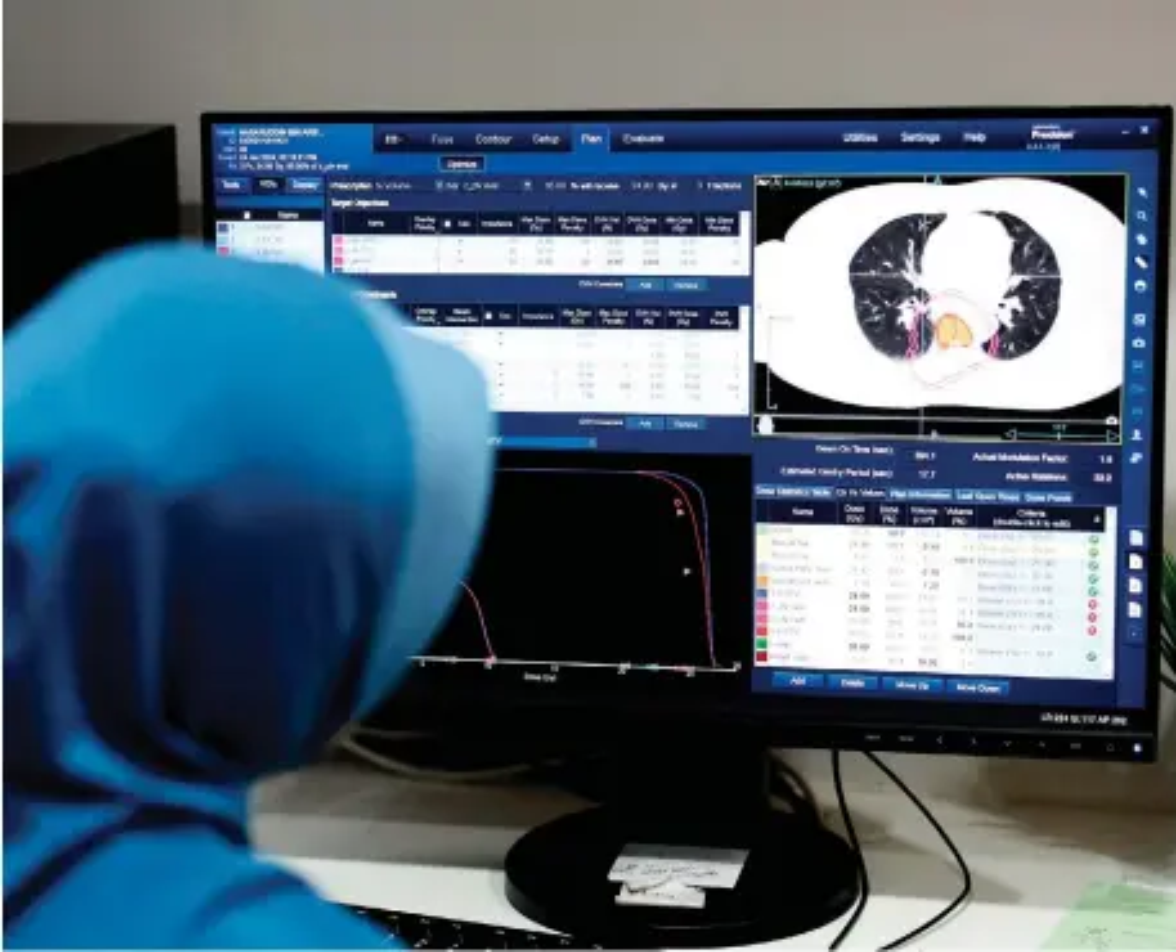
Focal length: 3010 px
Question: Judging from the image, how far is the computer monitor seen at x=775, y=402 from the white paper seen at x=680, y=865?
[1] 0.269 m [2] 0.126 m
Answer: [1] 0.269 m

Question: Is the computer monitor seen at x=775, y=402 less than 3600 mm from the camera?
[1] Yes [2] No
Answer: [1] Yes

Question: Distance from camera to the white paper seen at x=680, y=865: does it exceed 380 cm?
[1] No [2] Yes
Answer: [1] No

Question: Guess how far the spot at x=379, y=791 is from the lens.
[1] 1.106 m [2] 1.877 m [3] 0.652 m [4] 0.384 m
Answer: [2] 1.877 m

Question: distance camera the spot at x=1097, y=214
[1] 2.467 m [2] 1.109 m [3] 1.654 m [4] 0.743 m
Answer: [3] 1.654 m

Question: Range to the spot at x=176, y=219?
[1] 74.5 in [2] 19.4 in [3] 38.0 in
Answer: [1] 74.5 in

